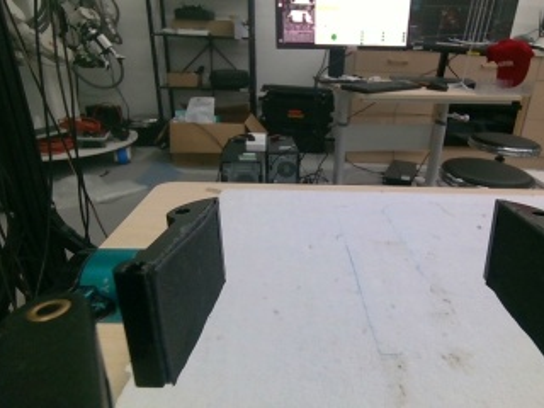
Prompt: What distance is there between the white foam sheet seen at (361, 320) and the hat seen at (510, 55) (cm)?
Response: About 170.3 cm.

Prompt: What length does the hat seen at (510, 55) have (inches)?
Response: Probably 7.6 in.

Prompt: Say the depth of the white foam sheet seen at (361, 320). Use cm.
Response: Somewhere near 24.1 cm.

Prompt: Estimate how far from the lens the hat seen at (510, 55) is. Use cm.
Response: 157.1 cm.

